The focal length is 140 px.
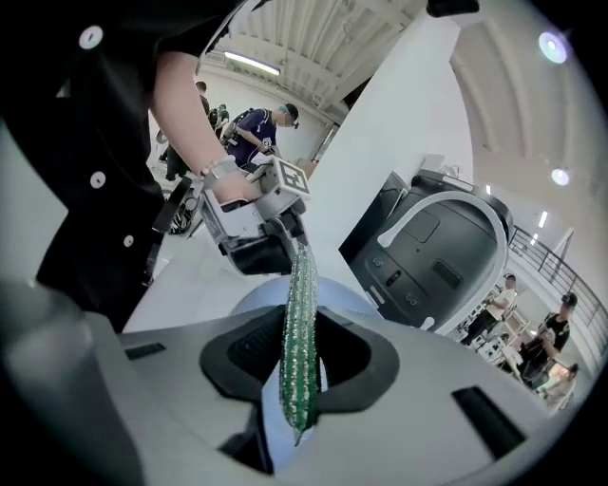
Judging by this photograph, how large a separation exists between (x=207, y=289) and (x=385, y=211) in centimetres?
106.9

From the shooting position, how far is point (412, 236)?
1.725 feet

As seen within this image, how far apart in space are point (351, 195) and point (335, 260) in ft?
0.945

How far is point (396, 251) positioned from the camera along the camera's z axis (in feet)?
1.875

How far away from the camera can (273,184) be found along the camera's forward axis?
7.68 inches

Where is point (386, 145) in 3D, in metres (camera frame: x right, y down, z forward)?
(0.336, -0.379, 0.481)

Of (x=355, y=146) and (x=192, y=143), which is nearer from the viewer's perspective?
(x=192, y=143)

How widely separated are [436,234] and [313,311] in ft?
2.024

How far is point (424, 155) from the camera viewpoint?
4.225 feet

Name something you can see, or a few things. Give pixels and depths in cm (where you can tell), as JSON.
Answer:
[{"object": "scrubber", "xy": [298, 346], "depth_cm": 7.3}, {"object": "plate", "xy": [328, 296]}]

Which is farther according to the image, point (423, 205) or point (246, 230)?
point (423, 205)

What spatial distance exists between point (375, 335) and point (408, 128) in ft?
2.468

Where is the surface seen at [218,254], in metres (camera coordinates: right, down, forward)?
(-0.184, 0.036, 0.275)

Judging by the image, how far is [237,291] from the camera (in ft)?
0.748

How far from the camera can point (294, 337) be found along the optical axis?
0.257ft

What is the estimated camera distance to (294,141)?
2.912 metres

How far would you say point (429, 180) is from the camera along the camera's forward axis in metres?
0.471

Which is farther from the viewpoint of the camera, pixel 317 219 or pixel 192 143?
pixel 317 219
